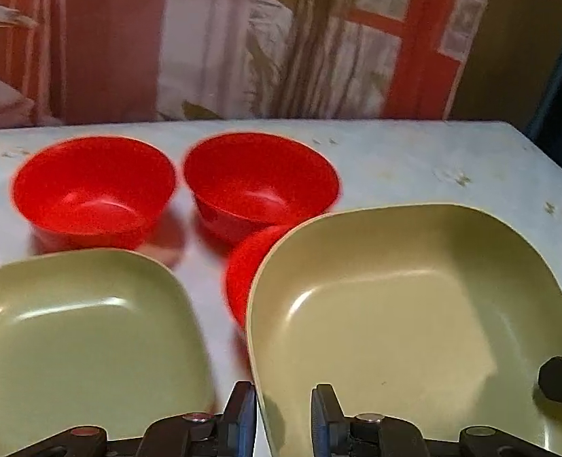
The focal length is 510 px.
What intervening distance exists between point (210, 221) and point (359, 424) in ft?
0.822

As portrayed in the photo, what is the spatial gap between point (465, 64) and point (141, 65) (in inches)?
16.24

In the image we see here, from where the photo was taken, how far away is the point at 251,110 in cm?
60.9

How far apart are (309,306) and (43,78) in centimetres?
46.0

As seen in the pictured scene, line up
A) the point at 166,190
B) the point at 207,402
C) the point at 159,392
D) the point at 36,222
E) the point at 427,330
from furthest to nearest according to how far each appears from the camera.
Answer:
the point at 166,190, the point at 36,222, the point at 159,392, the point at 207,402, the point at 427,330

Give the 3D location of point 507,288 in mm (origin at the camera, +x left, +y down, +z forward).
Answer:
(-102, 25, 211)

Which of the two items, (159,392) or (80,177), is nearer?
(159,392)

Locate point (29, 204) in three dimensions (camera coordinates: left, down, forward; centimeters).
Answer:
(16.9, -1.9, 31.3)

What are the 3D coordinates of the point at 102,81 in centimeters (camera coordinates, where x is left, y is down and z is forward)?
(20.0, -16.9, 53.6)

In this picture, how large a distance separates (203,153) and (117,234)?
0.107 meters

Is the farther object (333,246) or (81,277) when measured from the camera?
(81,277)

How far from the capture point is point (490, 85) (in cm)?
67.5

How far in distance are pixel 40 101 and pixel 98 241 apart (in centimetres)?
32.1

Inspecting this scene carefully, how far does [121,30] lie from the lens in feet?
1.647

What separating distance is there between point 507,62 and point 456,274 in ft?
1.965

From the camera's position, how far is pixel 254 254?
0.991 ft

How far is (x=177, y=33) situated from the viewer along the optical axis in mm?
523

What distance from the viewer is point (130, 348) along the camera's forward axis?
0.916ft

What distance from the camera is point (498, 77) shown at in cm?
68.2

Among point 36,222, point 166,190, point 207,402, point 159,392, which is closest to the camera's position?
point 207,402

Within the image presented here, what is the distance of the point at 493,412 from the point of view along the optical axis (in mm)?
186

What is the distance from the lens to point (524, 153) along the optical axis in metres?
0.610
